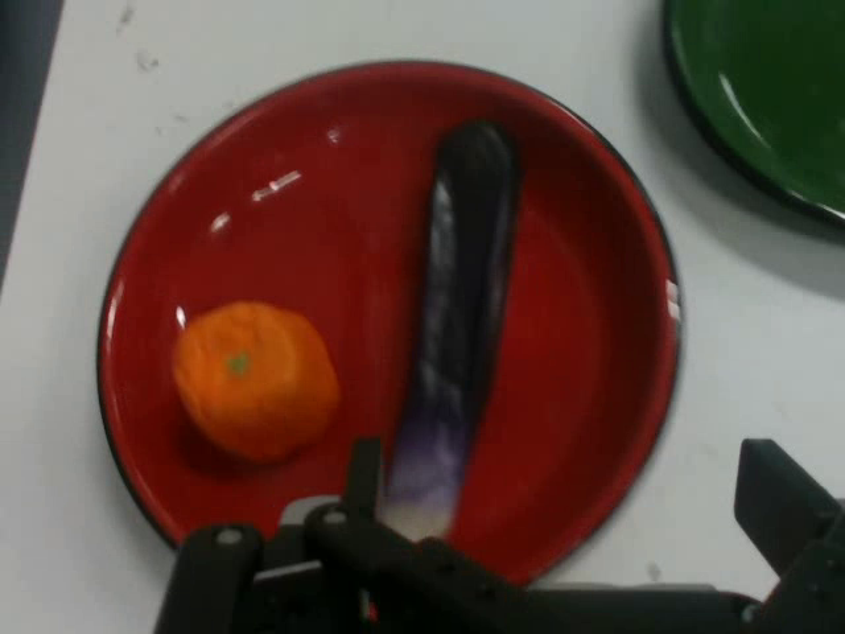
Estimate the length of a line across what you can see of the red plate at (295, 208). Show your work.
Physical size: about 24.0 cm
Edges: (111, 280), (677, 345)
Size in pixels = sqrt((677 - 111)^2 + (345 - 280)^2) = 570 px
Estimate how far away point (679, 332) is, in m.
0.310
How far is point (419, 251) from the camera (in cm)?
37.1
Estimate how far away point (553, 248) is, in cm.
36.2
